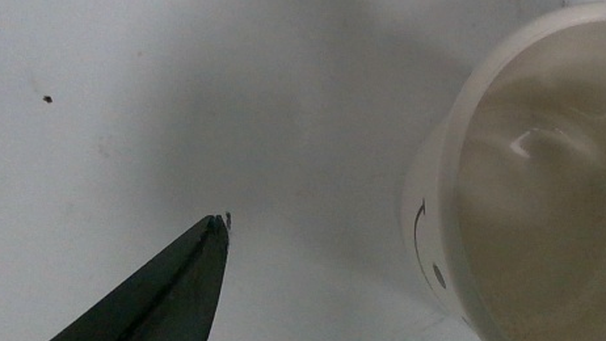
Input: how far away is the mug near (580, 168) from the camera in this shot
Use centimetres.
Output: 19.9cm
Input: For alignment with the mug near (580, 168), would you move the gripper left or right?
Output: Right
